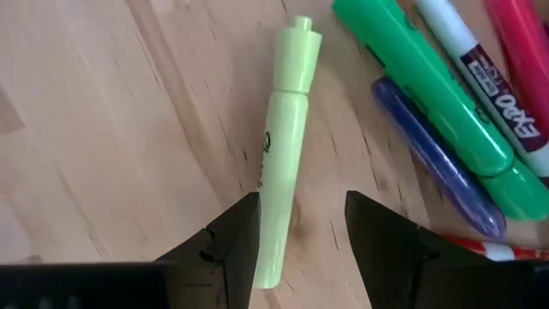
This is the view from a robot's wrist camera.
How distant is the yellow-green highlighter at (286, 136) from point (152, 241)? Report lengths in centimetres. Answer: About 10.2 centimetres.
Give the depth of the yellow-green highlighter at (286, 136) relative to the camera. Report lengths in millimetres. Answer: About 108 millimetres.
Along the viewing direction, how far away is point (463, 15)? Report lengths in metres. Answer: About 0.107 metres.
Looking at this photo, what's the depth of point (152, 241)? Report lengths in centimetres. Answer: About 15.3 centimetres.
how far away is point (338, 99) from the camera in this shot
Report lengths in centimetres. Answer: About 12.1 centimetres.
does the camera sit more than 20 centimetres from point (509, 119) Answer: No.
